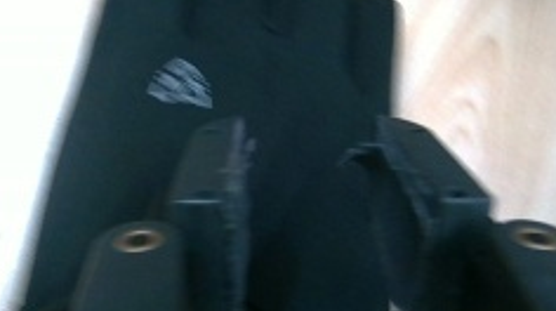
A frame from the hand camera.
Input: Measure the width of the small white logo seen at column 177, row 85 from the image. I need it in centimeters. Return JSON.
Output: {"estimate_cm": 1.8}
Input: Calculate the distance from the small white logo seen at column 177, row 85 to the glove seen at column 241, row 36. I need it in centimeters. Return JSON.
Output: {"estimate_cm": 3.2}
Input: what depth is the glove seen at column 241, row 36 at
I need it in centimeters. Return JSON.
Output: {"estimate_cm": 18.7}
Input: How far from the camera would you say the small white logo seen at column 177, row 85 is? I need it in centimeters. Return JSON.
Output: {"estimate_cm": 17.3}
